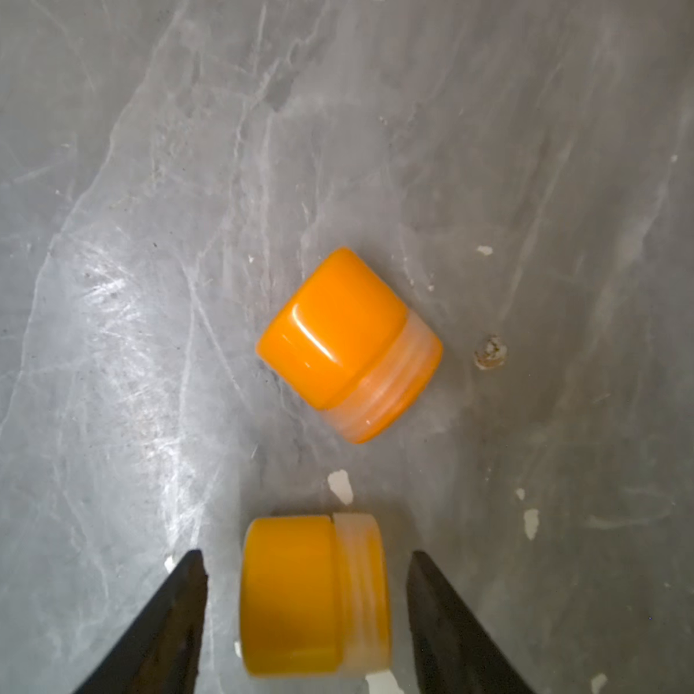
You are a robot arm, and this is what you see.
camera-to-orange can at (x=354, y=350) distance = 9.0 centimeters
the orange can at (x=354, y=350) width across = 3.6 centimeters
